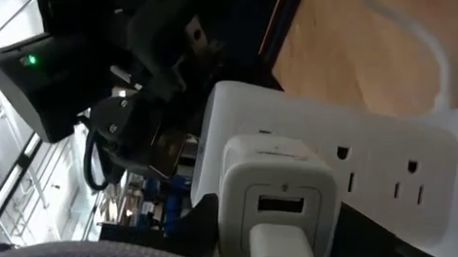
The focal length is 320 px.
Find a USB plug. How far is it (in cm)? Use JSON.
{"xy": [283, 256], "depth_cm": 6.8}
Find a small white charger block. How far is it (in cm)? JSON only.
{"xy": [274, 202], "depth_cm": 7.8}
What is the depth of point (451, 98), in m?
0.18
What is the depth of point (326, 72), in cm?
35.5
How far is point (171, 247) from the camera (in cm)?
6.7
